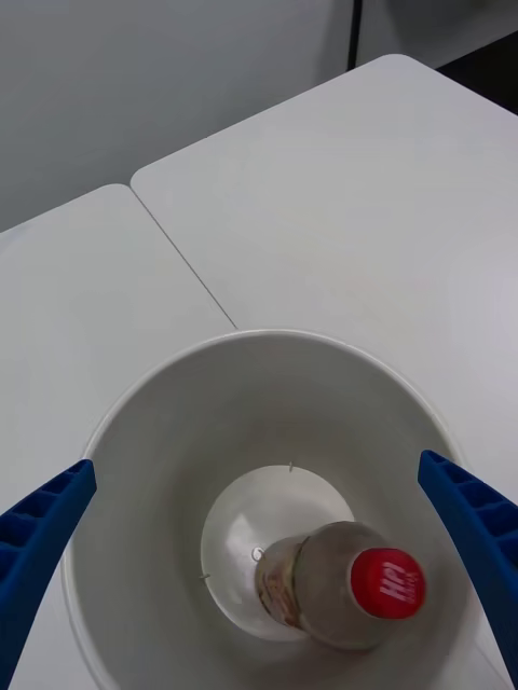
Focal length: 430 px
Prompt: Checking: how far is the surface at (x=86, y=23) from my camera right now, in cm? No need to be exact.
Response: Approximately 105 cm.

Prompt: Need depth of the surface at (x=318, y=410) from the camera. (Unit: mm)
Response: 320 mm from the camera.

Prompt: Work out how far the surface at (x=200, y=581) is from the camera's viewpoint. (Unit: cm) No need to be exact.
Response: The depth is 37 cm.

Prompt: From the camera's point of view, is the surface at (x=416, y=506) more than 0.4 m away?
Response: no

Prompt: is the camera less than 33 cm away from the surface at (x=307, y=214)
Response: no

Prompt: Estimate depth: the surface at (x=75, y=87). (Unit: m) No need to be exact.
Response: 1.13 m from the camera.

